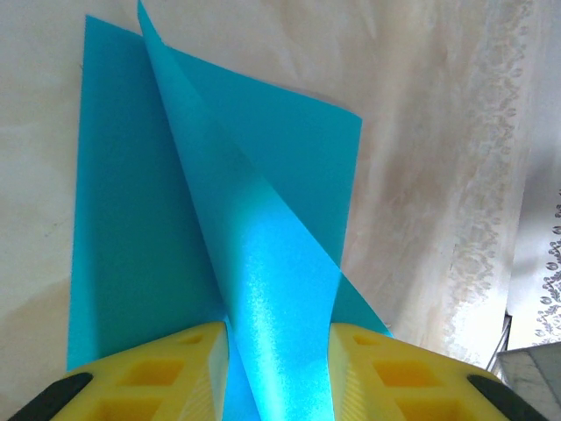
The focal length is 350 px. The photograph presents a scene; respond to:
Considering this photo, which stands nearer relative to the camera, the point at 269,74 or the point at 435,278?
the point at 269,74

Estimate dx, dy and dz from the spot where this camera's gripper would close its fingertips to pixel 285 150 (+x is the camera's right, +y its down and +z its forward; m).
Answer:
(0.002, -0.053, 0.009)

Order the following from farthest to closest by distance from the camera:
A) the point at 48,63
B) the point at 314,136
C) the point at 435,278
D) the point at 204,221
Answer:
1. the point at 435,278
2. the point at 314,136
3. the point at 204,221
4. the point at 48,63

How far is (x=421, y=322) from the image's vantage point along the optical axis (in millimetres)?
233

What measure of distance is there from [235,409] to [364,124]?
112 millimetres

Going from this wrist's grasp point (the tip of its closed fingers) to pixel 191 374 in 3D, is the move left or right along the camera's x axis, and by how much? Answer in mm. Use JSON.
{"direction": "left", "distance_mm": 17}

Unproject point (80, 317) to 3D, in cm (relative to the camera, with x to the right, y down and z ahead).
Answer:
(-4.0, 2.1, 6.9)

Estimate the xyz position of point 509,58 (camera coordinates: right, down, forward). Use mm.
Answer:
(213, -141, 309)

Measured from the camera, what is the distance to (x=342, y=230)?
0.13 metres

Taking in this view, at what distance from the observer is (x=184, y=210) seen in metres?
0.08

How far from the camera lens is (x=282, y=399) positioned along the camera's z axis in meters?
0.10

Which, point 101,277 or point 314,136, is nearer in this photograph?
point 101,277

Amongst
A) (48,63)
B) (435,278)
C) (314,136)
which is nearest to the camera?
(48,63)

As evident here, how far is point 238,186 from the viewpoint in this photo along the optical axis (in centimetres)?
7.9

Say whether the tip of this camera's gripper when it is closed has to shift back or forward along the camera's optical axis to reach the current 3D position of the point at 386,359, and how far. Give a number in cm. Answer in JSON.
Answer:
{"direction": "back", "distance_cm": 2.2}

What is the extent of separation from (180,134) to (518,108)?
42.5 cm

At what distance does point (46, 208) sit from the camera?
6.3 centimetres

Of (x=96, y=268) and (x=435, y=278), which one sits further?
(x=435, y=278)

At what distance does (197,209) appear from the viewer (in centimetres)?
8.1

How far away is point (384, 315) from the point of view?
184 mm

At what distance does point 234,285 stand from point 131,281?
0.95 inches

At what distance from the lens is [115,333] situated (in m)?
0.07

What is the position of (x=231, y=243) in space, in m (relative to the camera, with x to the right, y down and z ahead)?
(-0.010, 0.007, 0.083)

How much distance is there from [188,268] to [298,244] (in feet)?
0.09

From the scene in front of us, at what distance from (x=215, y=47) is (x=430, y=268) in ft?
0.67

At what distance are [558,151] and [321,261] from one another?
1.964 feet

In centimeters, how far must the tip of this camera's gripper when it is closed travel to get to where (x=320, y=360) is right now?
1.3
